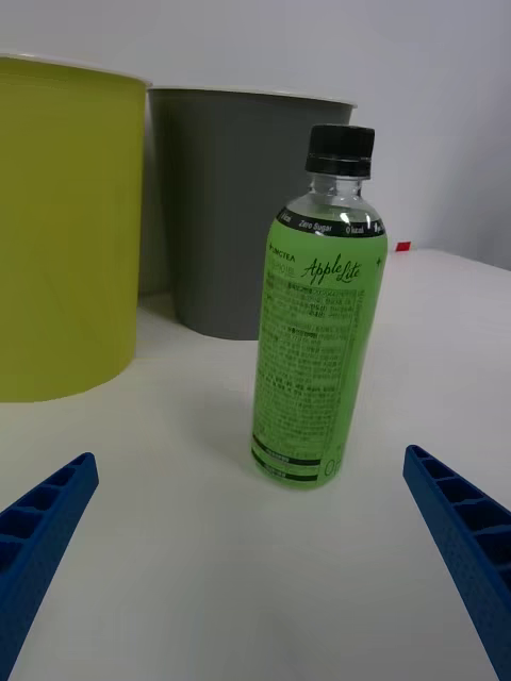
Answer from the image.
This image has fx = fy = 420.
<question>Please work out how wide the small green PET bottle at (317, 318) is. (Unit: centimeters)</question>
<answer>about 6.0 centimeters</answer>
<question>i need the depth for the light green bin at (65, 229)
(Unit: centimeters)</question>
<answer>about 27.6 centimeters</answer>
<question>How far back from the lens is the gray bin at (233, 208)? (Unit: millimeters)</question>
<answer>about 375 millimeters</answer>
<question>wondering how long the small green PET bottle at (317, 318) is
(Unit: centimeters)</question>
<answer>about 20.1 centimeters</answer>
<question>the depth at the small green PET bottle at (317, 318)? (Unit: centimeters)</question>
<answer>about 20.9 centimeters</answer>
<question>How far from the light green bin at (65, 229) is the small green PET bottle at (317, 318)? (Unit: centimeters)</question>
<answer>about 18.2 centimeters</answer>
